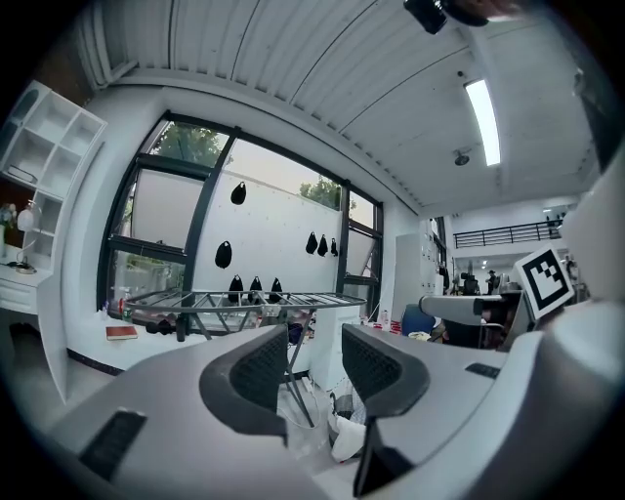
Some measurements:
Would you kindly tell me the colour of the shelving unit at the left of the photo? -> The shelving unit is white.
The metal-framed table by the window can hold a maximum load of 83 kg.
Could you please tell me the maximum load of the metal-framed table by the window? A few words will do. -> 83 kg
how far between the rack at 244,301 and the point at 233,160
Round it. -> 151 cm
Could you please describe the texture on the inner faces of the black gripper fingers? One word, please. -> Ridged
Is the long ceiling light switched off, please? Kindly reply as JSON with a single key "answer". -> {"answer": "no"}
